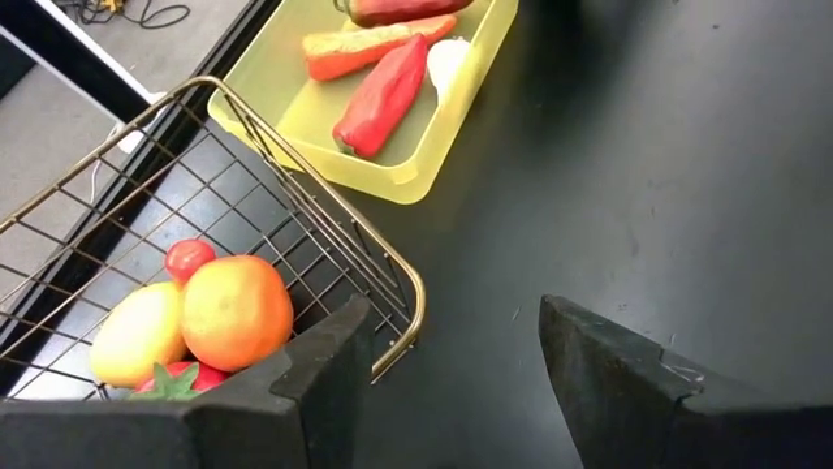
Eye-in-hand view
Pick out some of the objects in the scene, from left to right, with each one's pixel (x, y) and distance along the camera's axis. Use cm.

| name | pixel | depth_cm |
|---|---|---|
| wire basket | [103, 231] | 38.1 |
| red strawberry | [178, 381] | 25.0 |
| small red tomato | [185, 257] | 29.6 |
| orange fruit | [237, 310] | 25.8 |
| yellow plastic tray | [271, 77] | 37.7 |
| orange carrot | [328, 56] | 38.6 |
| red pepper | [384, 98] | 35.0 |
| white garlic | [445, 57] | 34.6 |

